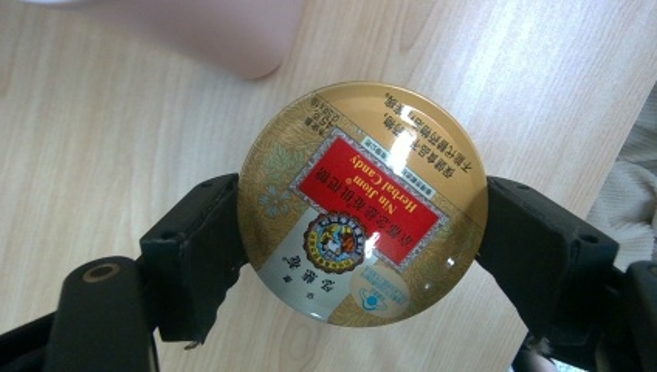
distance from camera to the spot at (425,93)? (Unit: centimeters)
=> 18.2 cm
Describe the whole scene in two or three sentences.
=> A round, shiny herbal candy tin sits between two black gripper fingers above a light wood-grain surface. Part of a pale pinkish object is visible at the top. Some light-coloured fabric shows at the right edge.
Which of these is closer to the viewer: the spot at (563,200) or the spot at (592,293)?
=> The spot at (592,293)
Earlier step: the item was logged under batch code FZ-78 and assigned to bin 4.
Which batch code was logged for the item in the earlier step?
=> The item was logged under batch code FZ-78.
Say which is more distant from the camera: the spot at (124,143) or the round gold candy tin at pixel (364,206).
=> The spot at (124,143)
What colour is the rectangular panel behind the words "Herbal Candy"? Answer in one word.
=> Red
Let me know the depth of the spot at (237,72). (Unit: centimeters)
=> 16.6 cm
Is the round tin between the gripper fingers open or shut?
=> It is shut
